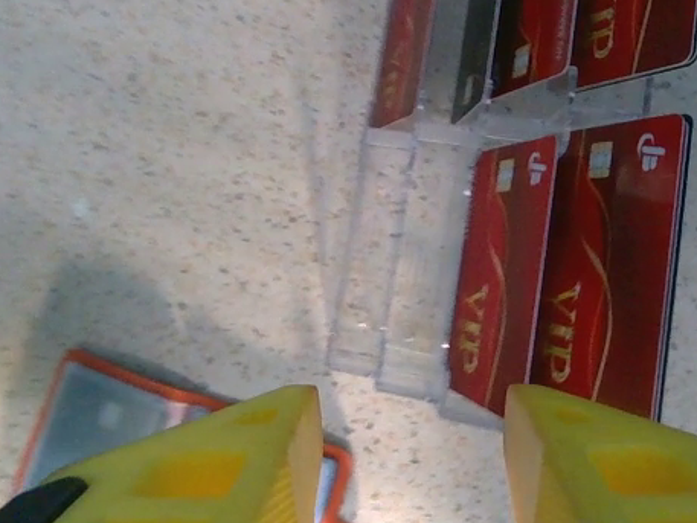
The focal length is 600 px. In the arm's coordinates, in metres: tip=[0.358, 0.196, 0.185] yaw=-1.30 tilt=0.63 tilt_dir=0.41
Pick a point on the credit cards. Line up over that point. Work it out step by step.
Credit cards: at (584, 266)
Where the gripper would land: (445, 349)
Gap right in the image: about 0.043 m
Gap up in the image: about 0.028 m
Image right, in the arm's axes = (cos(yaw), sin(yaw)) = (cos(-1.30), sin(-1.30)) = (0.267, -0.964)
Image up, in the arm's axes = (-sin(yaw), cos(yaw)) = (0.964, 0.267)
Move = gap right * image right + gap up * image up = 0.043 * (0.267, -0.964) + 0.028 * (0.964, 0.267) = (0.038, -0.034) m
Goal = tip + move = (0.358, 0.196) + (0.038, -0.034) = (0.396, 0.162) m
Length of the move = sqrt(0.038^2 + (-0.034)^2) = 0.051 m
Already lined up (within 0.02 m)? 0.051 >= 0.02, so no
